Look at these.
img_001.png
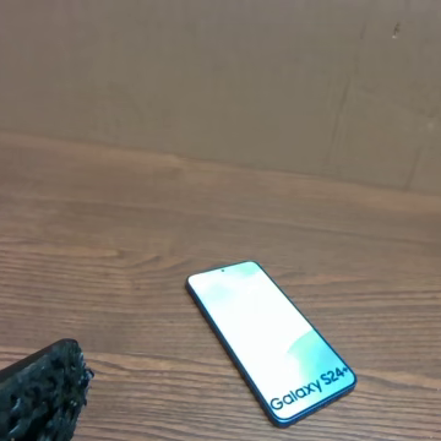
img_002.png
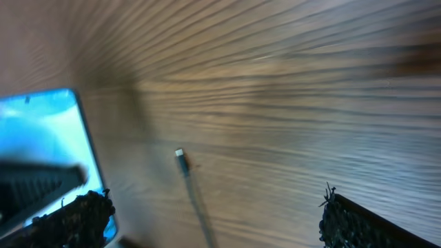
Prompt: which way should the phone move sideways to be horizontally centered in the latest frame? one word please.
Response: right

